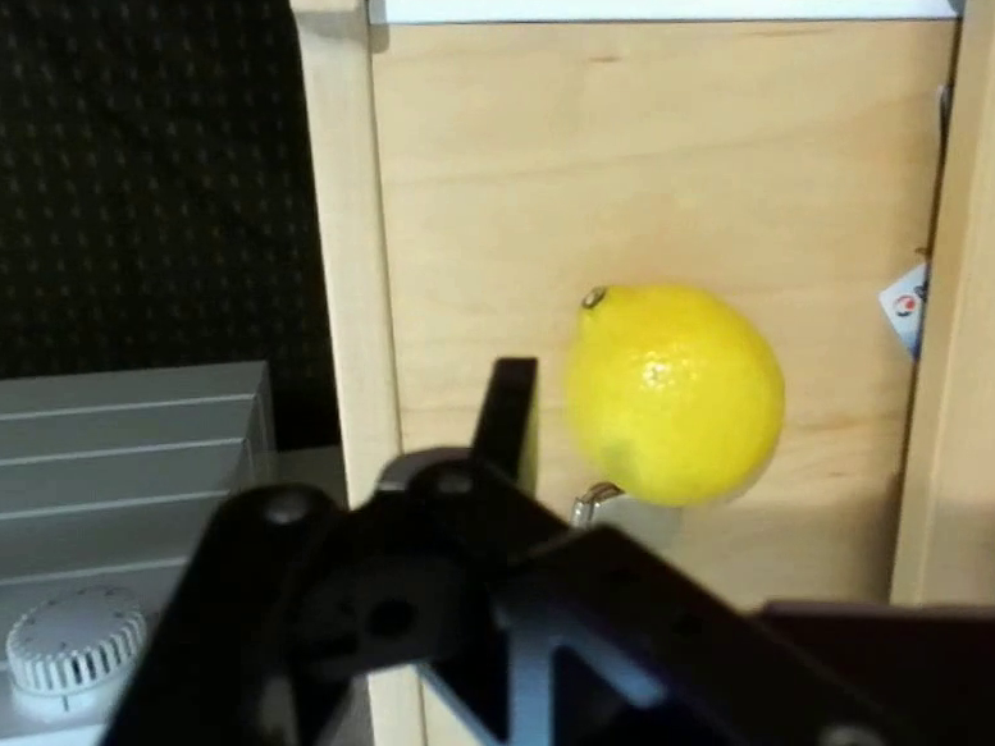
How far does the fruit lie from the point of view of this shot? Roughly is fine. Reply in plain English.

Looking through the camera, the fruit is about 11 in away.

How wide should I open the fingers to get around the fruit? Roughly is fine. Reply in plain English.

The fruit is approximately 3 in in width.

